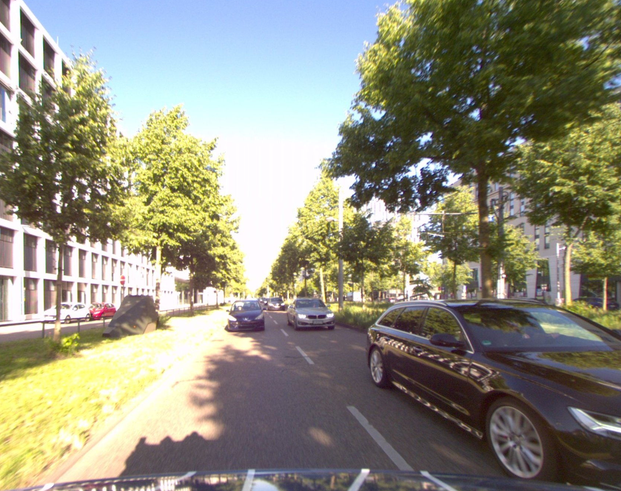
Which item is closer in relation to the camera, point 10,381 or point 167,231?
point 10,381

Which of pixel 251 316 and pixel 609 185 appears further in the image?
pixel 609 185

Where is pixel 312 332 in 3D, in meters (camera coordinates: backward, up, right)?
(-14.93, -3.91, 0.04)

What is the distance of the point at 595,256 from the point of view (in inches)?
1244

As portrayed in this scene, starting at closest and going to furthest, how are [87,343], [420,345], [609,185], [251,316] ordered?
[420,345] < [87,343] < [251,316] < [609,185]

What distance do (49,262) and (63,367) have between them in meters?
25.7

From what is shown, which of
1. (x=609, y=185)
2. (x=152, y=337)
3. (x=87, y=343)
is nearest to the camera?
(x=87, y=343)

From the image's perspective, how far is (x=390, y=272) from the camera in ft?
138

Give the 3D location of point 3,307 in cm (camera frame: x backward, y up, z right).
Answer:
(-1996, -409, -2144)

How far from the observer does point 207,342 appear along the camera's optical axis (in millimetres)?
11830

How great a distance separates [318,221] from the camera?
1051 inches

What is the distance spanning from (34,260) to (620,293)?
6175cm

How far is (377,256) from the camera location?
1772 centimetres

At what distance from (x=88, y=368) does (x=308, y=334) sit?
916 cm

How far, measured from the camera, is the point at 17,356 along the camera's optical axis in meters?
7.34

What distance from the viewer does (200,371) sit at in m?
7.07

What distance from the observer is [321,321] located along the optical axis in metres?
16.0

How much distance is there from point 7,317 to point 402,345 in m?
27.9

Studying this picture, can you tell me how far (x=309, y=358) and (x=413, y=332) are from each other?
445 cm

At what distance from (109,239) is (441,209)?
89.5ft

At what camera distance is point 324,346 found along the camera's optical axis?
10.8 metres

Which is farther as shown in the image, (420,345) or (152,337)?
(152,337)

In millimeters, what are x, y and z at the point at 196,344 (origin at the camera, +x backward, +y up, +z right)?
(-10727, -3351, -3910)
